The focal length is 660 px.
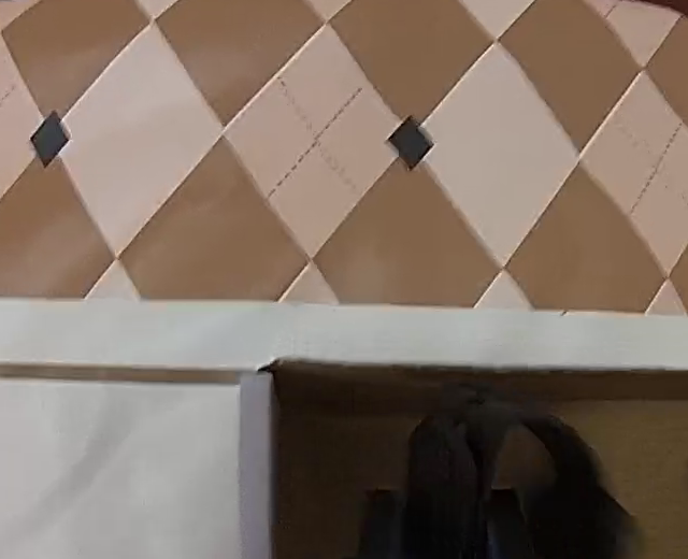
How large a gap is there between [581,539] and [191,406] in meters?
0.115

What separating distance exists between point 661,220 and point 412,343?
101mm

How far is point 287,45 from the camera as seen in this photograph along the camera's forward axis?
216 millimetres

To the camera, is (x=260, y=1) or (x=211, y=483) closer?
(x=211, y=483)

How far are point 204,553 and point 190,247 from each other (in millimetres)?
91

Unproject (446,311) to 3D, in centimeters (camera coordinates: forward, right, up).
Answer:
(20.1, 3.1, -1.0)

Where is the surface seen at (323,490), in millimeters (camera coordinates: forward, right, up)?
(183, -7, -60)

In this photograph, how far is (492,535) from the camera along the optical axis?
0.100 meters

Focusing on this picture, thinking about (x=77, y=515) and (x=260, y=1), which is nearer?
(x=77, y=515)

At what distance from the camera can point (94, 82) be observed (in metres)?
0.208

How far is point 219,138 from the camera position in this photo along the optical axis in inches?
8.16

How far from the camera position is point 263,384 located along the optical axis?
0.124m

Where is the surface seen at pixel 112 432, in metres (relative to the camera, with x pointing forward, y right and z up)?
(0.186, -0.070, -0.044)

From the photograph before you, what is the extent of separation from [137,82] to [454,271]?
4.86 inches

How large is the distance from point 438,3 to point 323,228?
0.096 metres

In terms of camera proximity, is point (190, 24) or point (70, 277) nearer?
point (70, 277)

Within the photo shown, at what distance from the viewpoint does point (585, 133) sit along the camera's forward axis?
0.218 meters

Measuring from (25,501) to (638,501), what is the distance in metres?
0.196

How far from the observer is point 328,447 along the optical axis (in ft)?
0.609

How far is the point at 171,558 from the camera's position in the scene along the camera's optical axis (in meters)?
0.179

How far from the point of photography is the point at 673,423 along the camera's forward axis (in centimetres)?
19.8
